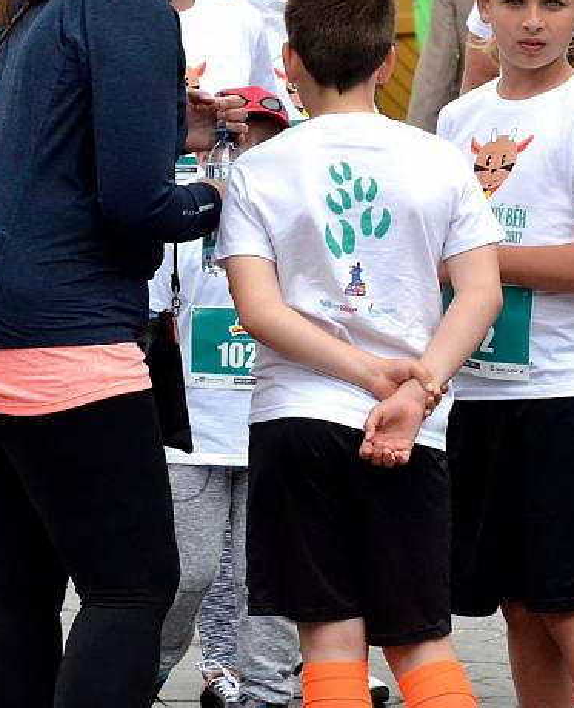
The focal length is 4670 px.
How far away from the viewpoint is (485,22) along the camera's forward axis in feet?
29.4

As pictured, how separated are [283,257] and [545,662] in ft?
3.52

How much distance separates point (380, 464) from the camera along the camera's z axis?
7.62m

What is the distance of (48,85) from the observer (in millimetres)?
7381

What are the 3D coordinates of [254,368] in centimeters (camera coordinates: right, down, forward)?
(-6, 3, 800)

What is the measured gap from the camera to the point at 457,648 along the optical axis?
12.0 meters

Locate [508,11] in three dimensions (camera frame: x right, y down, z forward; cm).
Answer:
(39, -61, 829)

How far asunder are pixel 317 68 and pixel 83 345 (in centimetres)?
71

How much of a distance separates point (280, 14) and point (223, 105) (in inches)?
117

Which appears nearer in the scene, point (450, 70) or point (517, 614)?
point (517, 614)

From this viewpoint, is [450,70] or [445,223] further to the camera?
[450,70]

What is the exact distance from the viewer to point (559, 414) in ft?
27.0

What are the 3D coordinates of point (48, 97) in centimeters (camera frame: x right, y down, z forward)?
(-38, -40, 738)

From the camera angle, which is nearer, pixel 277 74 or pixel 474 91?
pixel 474 91

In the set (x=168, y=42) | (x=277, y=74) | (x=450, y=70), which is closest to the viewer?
(x=168, y=42)

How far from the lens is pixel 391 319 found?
7767mm

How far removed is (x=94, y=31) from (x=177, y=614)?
2.68 meters

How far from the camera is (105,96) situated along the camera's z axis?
7.28m

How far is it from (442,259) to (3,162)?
84 cm

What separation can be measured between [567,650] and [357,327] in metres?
0.80

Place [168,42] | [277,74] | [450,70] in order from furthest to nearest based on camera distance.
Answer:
[450,70] → [277,74] → [168,42]

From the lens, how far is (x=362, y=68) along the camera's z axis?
7.85 meters

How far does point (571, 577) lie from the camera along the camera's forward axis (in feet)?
26.7
